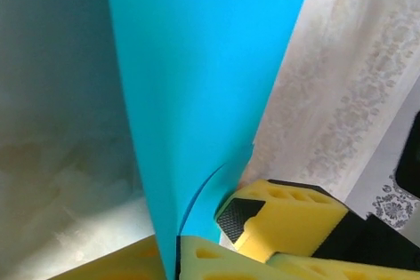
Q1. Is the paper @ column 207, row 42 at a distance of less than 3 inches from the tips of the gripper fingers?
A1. Yes

